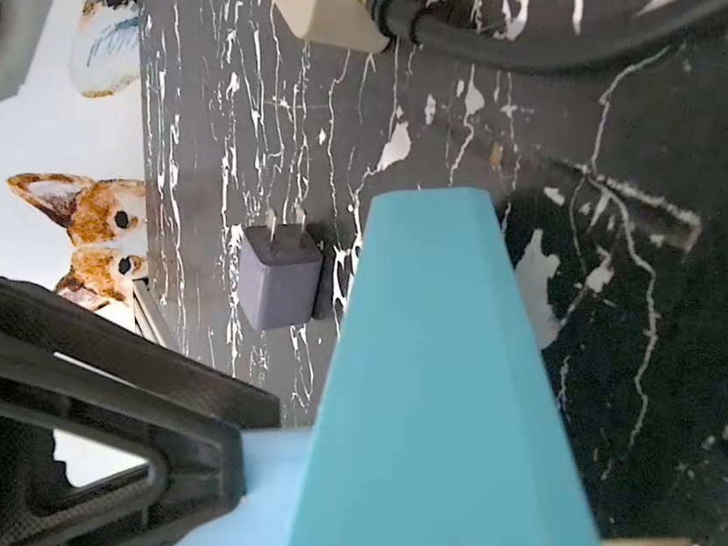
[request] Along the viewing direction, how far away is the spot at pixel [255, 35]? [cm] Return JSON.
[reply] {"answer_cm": 29.2}
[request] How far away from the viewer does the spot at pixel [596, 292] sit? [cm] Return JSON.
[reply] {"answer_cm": 12.9}
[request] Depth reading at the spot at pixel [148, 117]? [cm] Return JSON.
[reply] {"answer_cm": 50.3}
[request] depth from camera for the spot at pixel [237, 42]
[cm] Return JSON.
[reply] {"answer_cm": 31.2}
